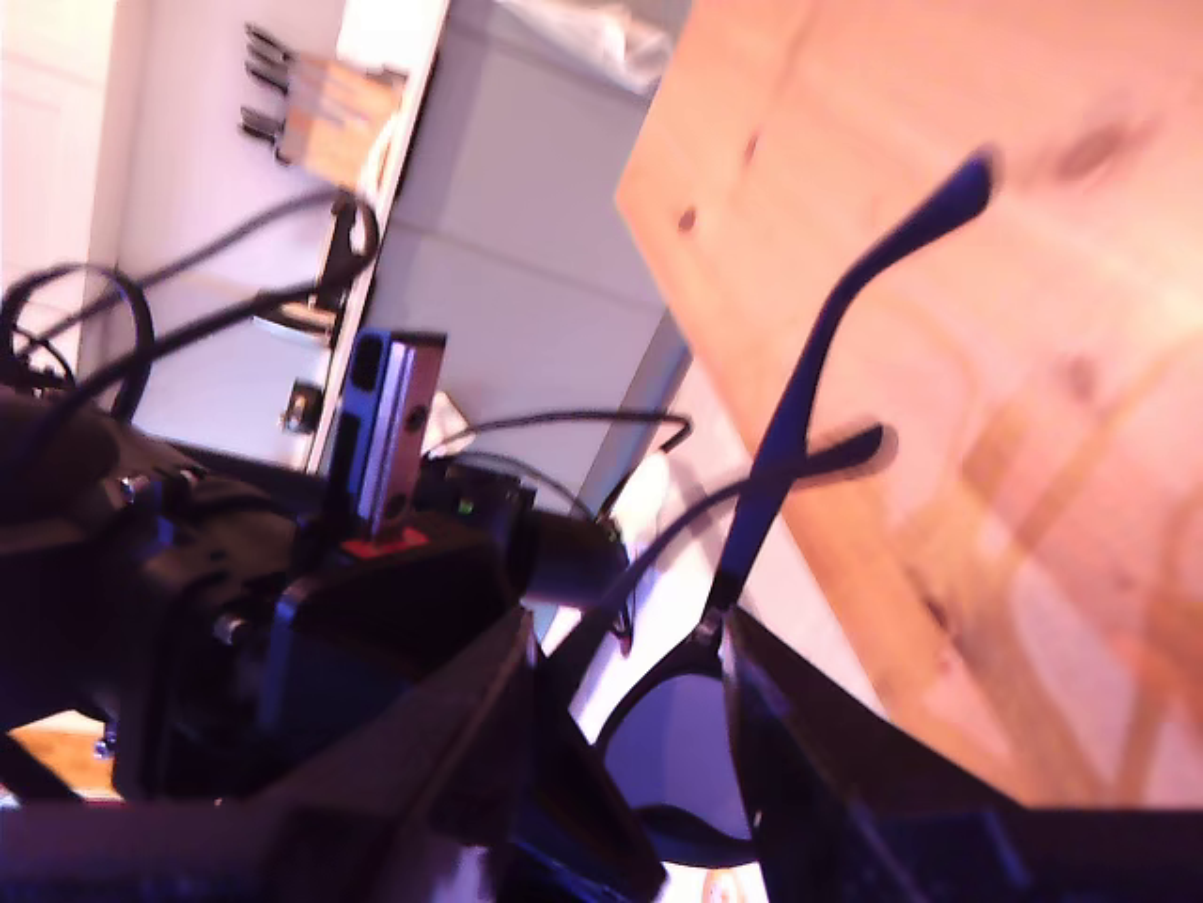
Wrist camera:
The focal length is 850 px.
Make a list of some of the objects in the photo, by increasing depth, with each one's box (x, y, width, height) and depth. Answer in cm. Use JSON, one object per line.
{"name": "white plastic bag", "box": [498, 0, 175, 94], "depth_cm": 176.7}
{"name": "black-handled knife", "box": [244, 23, 51, 41], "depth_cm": 204.9}
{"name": "black-handled knife", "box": [244, 60, 45, 36], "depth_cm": 208.3}
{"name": "black-handled knife", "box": [239, 107, 52, 59], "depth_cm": 213.1}
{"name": "wooden knife block", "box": [278, 58, 126, 132], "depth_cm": 214.3}

